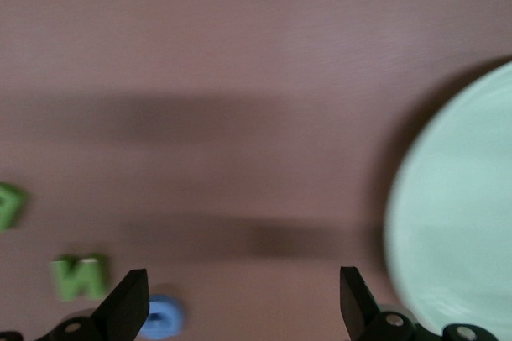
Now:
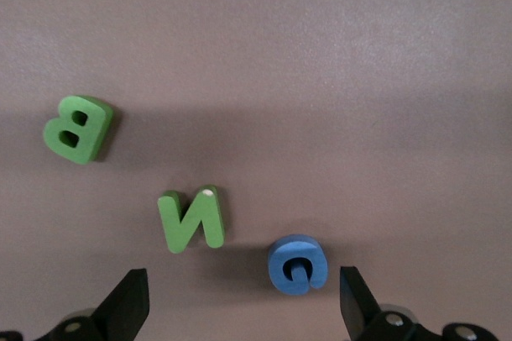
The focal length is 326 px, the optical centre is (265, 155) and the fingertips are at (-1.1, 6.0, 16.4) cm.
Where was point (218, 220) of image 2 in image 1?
[98, 281]
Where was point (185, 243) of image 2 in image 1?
[72, 295]
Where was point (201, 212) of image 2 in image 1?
[86, 274]
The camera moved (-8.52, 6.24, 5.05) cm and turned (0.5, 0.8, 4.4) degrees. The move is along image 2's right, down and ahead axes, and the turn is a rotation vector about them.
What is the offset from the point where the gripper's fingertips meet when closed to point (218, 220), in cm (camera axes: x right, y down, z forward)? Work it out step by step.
In image 1: (98, 281)
Lens distortion: small
Corrected for the turn = (98, 281) rotated by (-0.5, -0.8, -4.4) degrees = (102, 298)
Disparity in x = 102 - 218 = -116 px
Pixels from centre = 102 - 265 = -163 px
Depth = (focal length * move right - pixels from centre * move ahead) / disparity = (326 * (-8.52) - (-163) * 5.05) / (-116) = (-2777.52 - (-823.15)) / (-116) = -1954.37 / (-116) = 16.8 cm
Right of the camera = (x - centre x) * depth / focal length = (218 - 265) * 16.8 / 326 = -2.4 cm
Down from the camera = (y - centre y) * depth / focal length = (220 - 155) * 16.8 / 326 = 3.3 cm
Offset = (right, down, depth) - fingertips = (-2.4, 3.3, 16.8) - (-1.1, 6.0, 16.4) = (-1.3, -2.7, 0.4) cm
Would the fingertips close on that exact spot? no
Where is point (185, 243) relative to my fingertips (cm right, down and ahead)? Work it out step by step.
In image 1: (72, 295)
Lens distortion: small
Corrected for the turn = (72, 295) rotated by (-0.5, -0.8, -4.4) degrees = (77, 314)
Disparity in x = 77 - 185 = -108 px
Pixels from centre = 77 - 265 = -188 px
Depth = (focal length * move right - pixels from centre * move ahead) / disparity = (326 * (-8.52) - (-188) * 5.05) / (-108) = (-2777.52 - (-949.4)) / (-108) = -1828.12 / (-108) = 16.9 cm
Right of the camera = (x - centre x) * depth / focal length = (185 - 265) * 16.9 / 326 = -4.1 cm
Down from the camera = (y - centre y) * depth / focal length = (243 - 155) * 16.9 / 326 = 4.6 cm
Offset = (right, down, depth) - fingertips = (-4.1, 4.6, 16.9) - (-1.1, 6.0, 16.4) = (-3.0, -1.4, 0.5) cm
Would the fingertips close on that exact spot? maybe
